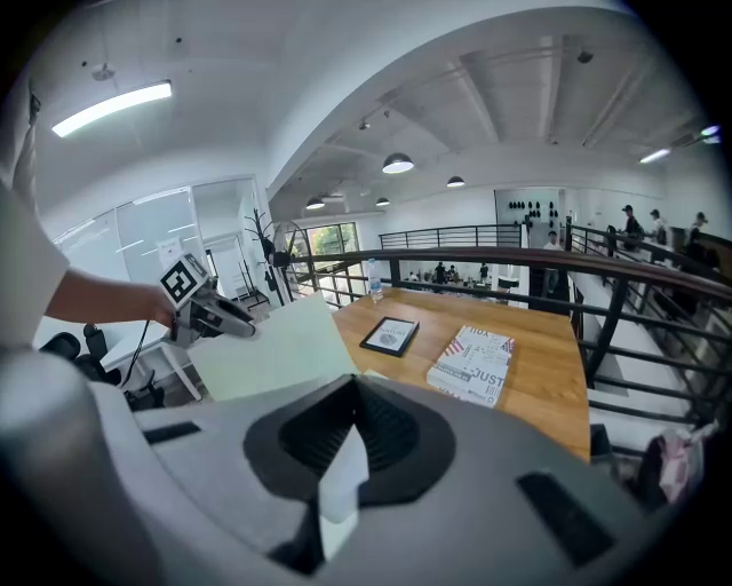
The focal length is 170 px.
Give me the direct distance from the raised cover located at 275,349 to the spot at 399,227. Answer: About 7.48 m apart.
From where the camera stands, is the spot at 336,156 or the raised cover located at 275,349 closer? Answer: The raised cover located at 275,349, by the look of it.
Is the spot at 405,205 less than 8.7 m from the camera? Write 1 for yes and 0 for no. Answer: 1
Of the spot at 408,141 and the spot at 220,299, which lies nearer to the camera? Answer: That's the spot at 220,299.
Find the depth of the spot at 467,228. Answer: Looks like 5.22 m.
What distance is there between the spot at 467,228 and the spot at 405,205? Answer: That's roughly 2.57 m.
